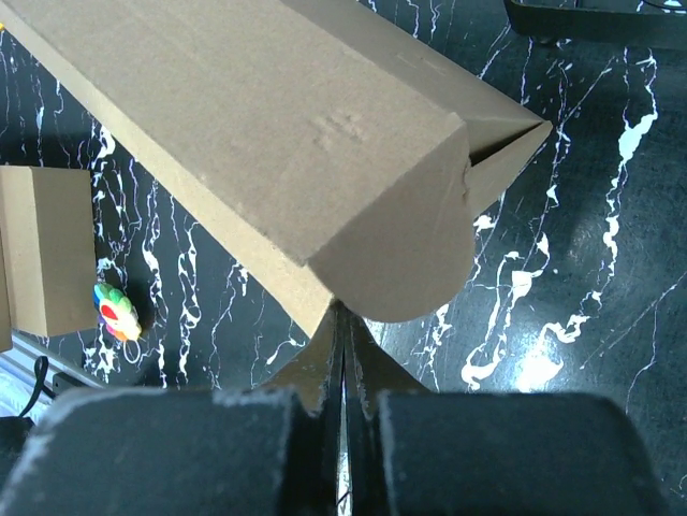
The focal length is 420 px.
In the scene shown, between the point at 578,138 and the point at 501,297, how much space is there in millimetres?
113

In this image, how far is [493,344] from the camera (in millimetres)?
301

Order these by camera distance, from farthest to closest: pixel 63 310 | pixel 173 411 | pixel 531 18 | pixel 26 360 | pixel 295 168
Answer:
1. pixel 26 360
2. pixel 63 310
3. pixel 531 18
4. pixel 295 168
5. pixel 173 411

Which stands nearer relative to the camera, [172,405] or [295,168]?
[172,405]

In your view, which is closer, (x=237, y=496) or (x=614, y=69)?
(x=237, y=496)

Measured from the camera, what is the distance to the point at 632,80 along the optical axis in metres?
0.24

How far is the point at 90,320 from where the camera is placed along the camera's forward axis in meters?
0.49

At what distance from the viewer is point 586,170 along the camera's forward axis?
261mm

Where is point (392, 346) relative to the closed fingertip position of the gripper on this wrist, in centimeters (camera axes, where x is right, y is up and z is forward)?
(3.7, -4.8, 18.7)

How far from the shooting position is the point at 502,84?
27.5 cm

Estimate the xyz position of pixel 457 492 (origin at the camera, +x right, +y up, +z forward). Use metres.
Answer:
(0.008, -0.017, 0.031)

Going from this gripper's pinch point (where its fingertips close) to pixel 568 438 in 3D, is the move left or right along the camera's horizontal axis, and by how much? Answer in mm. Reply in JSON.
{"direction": "right", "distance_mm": 18}

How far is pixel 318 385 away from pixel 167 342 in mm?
422

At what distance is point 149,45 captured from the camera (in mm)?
148

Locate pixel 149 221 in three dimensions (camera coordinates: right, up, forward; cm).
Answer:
(-20.9, 4.3, 44.1)

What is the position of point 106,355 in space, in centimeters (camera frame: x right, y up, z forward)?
(-29.3, -11.2, 50.6)

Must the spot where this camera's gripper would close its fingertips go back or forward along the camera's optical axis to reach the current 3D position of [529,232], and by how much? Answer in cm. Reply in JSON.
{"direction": "forward", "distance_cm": 13.1}

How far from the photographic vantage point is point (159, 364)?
46.5 centimetres

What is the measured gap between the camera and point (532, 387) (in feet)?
0.96

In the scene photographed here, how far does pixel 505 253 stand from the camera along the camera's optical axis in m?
0.29

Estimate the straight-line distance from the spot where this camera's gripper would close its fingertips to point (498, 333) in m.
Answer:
0.19

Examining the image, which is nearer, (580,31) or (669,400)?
(580,31)

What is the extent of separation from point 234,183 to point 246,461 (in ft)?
0.34

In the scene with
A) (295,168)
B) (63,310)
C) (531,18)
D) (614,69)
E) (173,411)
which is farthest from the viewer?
(63,310)

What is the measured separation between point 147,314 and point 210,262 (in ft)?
0.38

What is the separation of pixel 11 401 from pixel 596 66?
82.8 cm

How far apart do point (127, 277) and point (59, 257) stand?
0.233 ft
